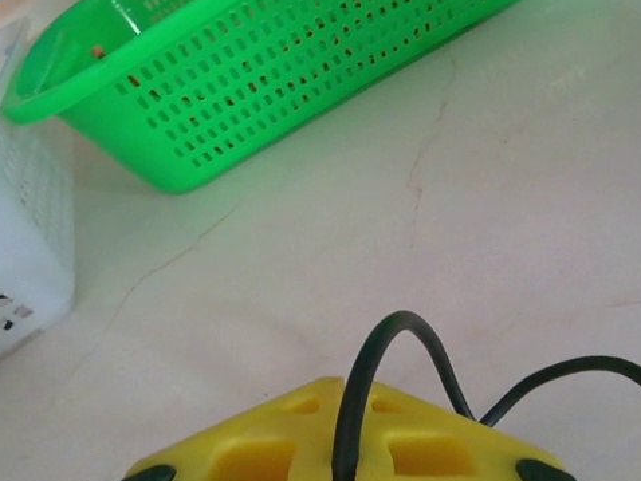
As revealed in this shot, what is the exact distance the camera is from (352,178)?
25.9cm

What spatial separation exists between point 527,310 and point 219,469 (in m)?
0.128

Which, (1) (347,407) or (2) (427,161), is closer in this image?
(1) (347,407)

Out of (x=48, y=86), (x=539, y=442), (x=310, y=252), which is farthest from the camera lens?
(x=48, y=86)

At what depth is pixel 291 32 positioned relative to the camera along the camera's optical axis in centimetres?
25.6

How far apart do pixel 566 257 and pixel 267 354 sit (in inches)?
4.50

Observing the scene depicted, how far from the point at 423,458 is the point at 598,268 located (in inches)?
4.75

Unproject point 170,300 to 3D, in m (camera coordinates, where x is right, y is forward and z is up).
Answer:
(-0.072, 0.258, -0.029)

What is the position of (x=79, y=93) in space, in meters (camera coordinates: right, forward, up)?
(-0.108, 0.236, 0.066)

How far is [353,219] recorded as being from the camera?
0.779 feet

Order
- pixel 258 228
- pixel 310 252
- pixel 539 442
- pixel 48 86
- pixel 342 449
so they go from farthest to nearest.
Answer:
pixel 48 86 → pixel 258 228 → pixel 310 252 → pixel 539 442 → pixel 342 449

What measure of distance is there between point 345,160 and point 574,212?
12.1 centimetres

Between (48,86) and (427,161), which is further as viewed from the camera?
(48,86)

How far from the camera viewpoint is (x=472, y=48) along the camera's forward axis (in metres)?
0.290

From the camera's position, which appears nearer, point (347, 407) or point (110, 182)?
point (347, 407)

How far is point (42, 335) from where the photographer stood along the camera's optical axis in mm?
287

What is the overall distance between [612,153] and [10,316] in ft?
0.930

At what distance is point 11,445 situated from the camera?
0.784 feet

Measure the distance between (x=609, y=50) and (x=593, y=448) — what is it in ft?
0.612

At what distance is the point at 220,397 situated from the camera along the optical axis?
20.3 cm

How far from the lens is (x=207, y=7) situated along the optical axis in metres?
0.228

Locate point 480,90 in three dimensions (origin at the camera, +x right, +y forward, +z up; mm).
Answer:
(81, 260, 76)

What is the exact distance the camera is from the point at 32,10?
0.482 meters
